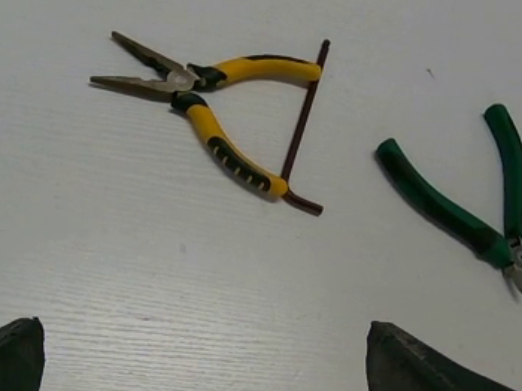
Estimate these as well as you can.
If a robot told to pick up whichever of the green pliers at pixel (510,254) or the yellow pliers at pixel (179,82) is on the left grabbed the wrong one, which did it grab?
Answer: the green pliers
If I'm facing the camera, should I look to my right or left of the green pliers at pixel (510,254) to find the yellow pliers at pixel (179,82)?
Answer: right
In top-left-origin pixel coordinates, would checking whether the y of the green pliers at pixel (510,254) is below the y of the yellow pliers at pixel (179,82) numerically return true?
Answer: no
